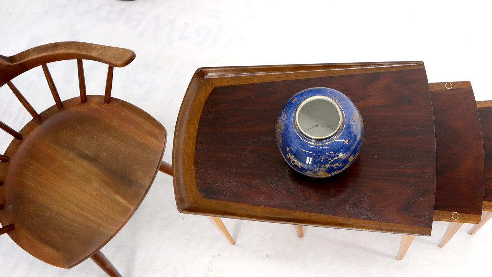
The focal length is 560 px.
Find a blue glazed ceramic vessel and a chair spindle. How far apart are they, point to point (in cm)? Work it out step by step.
Blue glazed ceramic vessel: pixel (319, 132), depth ≈ 122.6 cm
Chair spindle: pixel (0, 124), depth ≈ 143.7 cm
Gap across the image ≈ 79.9 cm
Depth gap = 143.7 − 122.6 = 21.1 cm
Distance = √(gap across the image² + depth gap²) = √(79.9² + 21.1²) = 82.6 cm
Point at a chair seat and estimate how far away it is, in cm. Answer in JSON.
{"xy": [78, 177], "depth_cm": 145.5}
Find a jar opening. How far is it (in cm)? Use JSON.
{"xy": [319, 117], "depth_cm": 121.9}
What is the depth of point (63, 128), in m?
1.511
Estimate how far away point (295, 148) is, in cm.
117.2
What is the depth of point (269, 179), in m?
1.317
